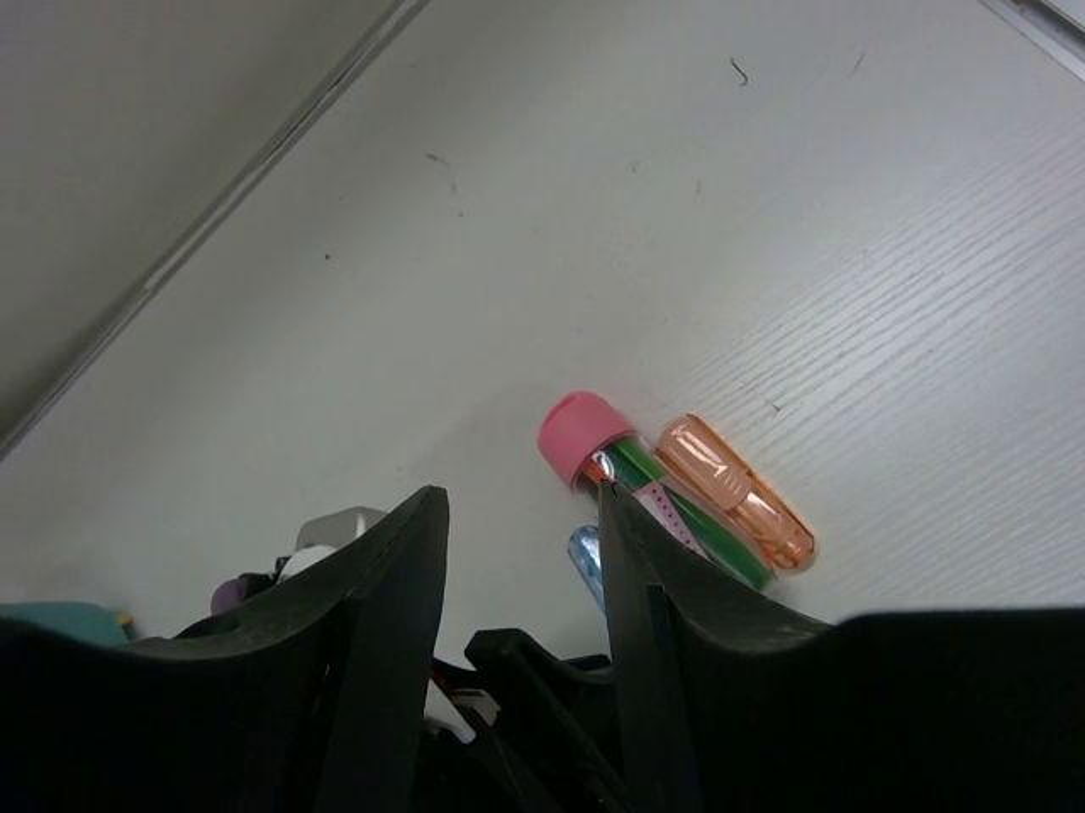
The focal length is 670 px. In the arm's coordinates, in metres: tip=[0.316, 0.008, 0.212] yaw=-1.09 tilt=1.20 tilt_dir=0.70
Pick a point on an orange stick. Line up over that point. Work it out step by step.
Orange stick: at (734, 492)
Where the gripper would land: (722, 541)
Gap right in the picture ≈ 0.004 m
Gap up in the picture ≈ 0.022 m
Picture right, in the arm's axes = (cos(yaw), sin(yaw)) = (cos(-1.09), sin(-1.09)) = (0.462, -0.887)
Picture up, in the arm's axes = (-sin(yaw), cos(yaw)) = (0.887, 0.462)
Move = gap right × picture right + gap up × picture up = 0.004 × (0.462, -0.887) + 0.022 × (0.887, 0.462) = (0.021, 0.007) m
New position = tip + move = (0.316, 0.008) + (0.021, 0.007) = (0.337, 0.015) m
Distance to move = √(0.021² + 0.007²) = 0.022 m
Already lined up (within 0.02 m)? 0.022 ≥ 0.02, so no
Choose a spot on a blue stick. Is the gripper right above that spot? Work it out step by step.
Blue stick: at (585, 556)
Where the gripper would land: (722, 541)
Gap right in the picture ≈ -0.070 m
Gap up in the picture ≈ -0.003 m
Picture right, in the arm's axes = (cos(yaw), sin(yaw)) = (cos(-1.09), sin(-1.09)) = (0.462, -0.887)
Picture up, in the arm's axes = (-sin(yaw), cos(yaw)) = (0.887, 0.462)
Move = gap right × picture right + gap up × picture up = -0.070 × (0.462, -0.887) + (-0.003) × (0.887, 0.462) = (-0.035, 0.061) m
New position = tip + move = (0.316, 0.008) + (-0.035, 0.061) = (0.281, 0.069) m
Distance to move = √((-0.035)² + 0.061²) = 0.070 m
Lined up (within 0.02 m)? 0.070 ≥ 0.02, so no
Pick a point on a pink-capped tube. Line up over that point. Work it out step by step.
Pink-capped tube: at (585, 437)
Where the gripper would land: (722, 541)
Gap right in the picture ≈ -0.055 m
Gap up in the picture ≈ 0.049 m
Picture right, in the arm's axes = (cos(yaw), sin(yaw)) = (cos(-1.09), sin(-1.09)) = (0.462, -0.887)
Picture up, in the arm's axes = (-sin(yaw), cos(yaw)) = (0.887, 0.462)
Move = gap right × picture right + gap up × picture up = -0.055 × (0.462, -0.887) + 0.049 × (0.887, 0.462) = (0.018, 0.071) m
New position = tip + move = (0.316, 0.008) + (0.018, 0.071) = (0.334, 0.079) m
Distance to move = √(0.018² + 0.071²) = 0.073 m
Already lined up (within 0.02 m)? 0.073 ≥ 0.02, so no
